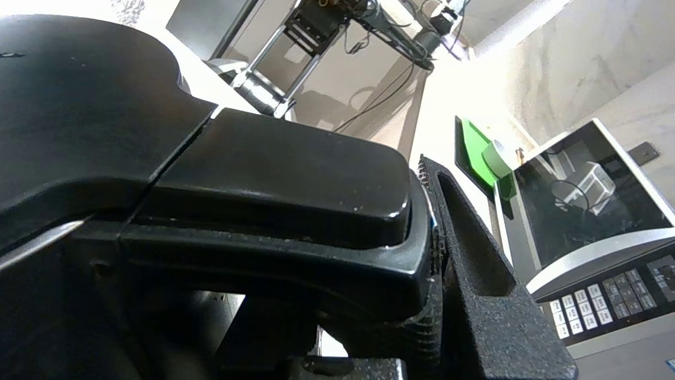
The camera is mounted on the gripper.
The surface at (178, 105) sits 8 centimeters from the camera.
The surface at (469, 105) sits 123 centimeters from the camera.
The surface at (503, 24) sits 161 centimeters from the camera.
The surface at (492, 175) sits 94 centimeters from the camera.
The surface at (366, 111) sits 146 centimeters from the camera.
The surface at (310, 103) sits 154 centimeters from the camera.
